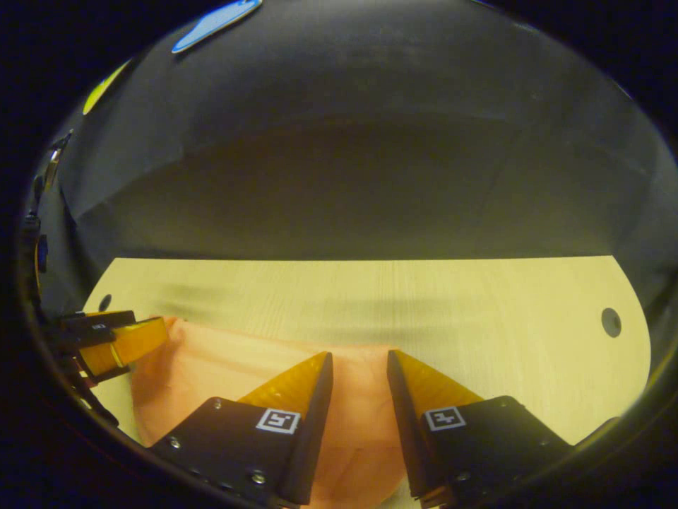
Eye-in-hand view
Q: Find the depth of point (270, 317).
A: The picture puts point (270, 317) at a depth of 0.225 m.
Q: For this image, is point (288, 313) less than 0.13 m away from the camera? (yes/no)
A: No
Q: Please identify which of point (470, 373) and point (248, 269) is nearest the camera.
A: Looking at point (470, 373) and point (248, 269), what sits nearer the lens is point (470, 373).
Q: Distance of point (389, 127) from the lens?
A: The camera is separated from point (389, 127) by 0.142 m.
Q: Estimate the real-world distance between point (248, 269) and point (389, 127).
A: Measured in 3D, the distance from point (248, 269) to point (389, 127) is 0.253 m.
